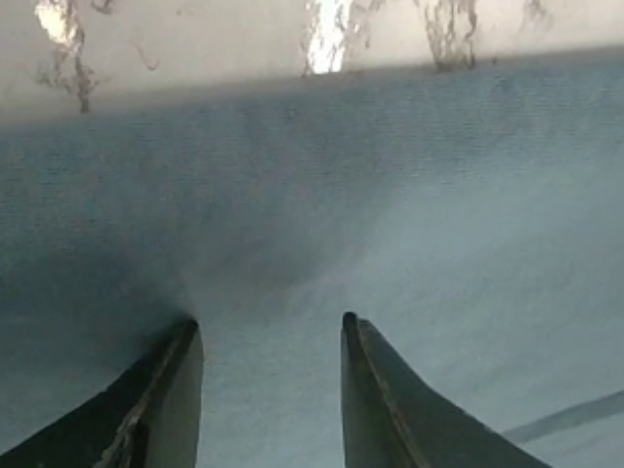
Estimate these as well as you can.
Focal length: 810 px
Query: Report the depth value at the spot at pixel (407, 376). Measure in cm. A rough figure will do. Digits only.
Result: 11
Query: I'd like the distance from the camera to the spot at pixel (46, 21). Measure in cm. A rough figure will do. Digits only.
Result: 11
Query: How much distance separates the camera from the spot at pixel (479, 52) in cm? A rough figure will do. Digits only.
Result: 16
Query: Quick one: depth of the spot at pixel (27, 310) in cm? A rough figure will do. Digits only.
Result: 13
Query: How much farther from the camera is the spot at pixel (583, 101) than the spot at pixel (399, 417) in cm? A rough figure will do. Digits only.
Result: 9
Query: Distance, the spot at pixel (407, 376) to the spot at pixel (583, 101) in cm? A rough figure will do. Digits only.
Result: 10
